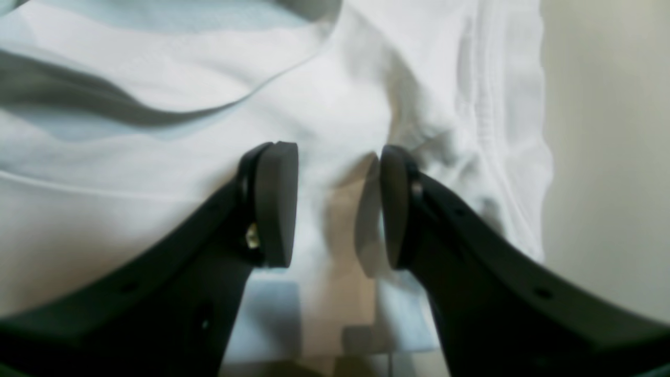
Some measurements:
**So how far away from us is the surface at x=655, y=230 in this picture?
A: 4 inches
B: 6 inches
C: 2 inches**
B: 6 inches

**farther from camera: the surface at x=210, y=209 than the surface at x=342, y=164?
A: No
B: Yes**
A: No

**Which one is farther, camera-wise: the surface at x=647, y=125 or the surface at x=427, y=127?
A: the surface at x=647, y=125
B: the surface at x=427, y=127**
A: the surface at x=647, y=125

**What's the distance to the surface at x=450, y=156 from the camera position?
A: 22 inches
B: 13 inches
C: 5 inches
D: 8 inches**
C: 5 inches

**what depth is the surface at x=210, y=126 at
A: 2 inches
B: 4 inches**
B: 4 inches

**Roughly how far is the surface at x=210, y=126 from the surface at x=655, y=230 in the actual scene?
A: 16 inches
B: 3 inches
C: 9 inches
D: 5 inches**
C: 9 inches

